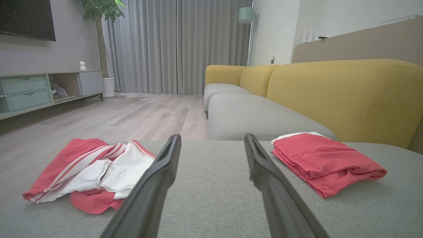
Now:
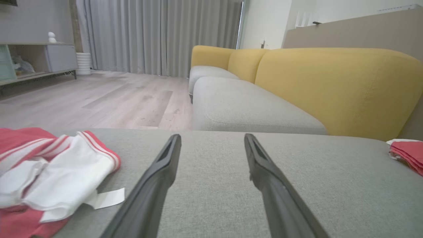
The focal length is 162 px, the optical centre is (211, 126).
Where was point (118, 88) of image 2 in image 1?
[139, 107]
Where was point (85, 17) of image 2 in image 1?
[110, 46]
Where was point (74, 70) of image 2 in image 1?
[100, 93]
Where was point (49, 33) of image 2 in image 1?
[81, 62]
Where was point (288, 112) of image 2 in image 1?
[298, 122]
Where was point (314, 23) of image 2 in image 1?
[320, 38]
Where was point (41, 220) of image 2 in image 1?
[114, 197]
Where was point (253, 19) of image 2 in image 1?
[262, 38]
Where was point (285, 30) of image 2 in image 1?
[293, 46]
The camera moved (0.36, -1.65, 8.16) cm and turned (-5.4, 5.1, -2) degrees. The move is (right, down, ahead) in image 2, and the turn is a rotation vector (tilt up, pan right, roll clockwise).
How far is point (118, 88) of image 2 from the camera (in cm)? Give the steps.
Match in image 1: (139, 107)
Lens distortion: small
Corrected for the turn = (139, 107) rotated by (5.4, -5.1, 2) degrees = (121, 87)
Parallax in x = 121 - 118 = 3 px, too small to triangulate
Depth: about 218.8 cm
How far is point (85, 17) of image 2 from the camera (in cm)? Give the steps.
Match in image 1: (110, 46)
Lens distortion: too large to triangulate
Depth: about 290.8 cm
